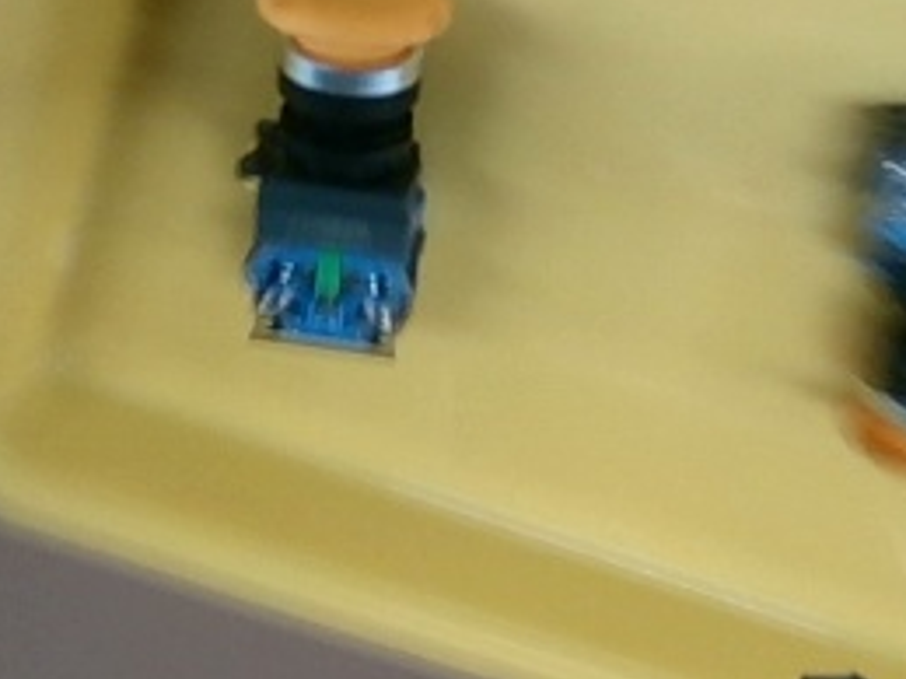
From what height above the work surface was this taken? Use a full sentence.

The camera is 10.9 in above the work surface.

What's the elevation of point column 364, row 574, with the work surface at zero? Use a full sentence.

Point column 364, row 574 is 0.6 in above the work surface.

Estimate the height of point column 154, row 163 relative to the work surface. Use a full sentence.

Measured up from the work surface, point column 154, row 163 is at 0.0 in.

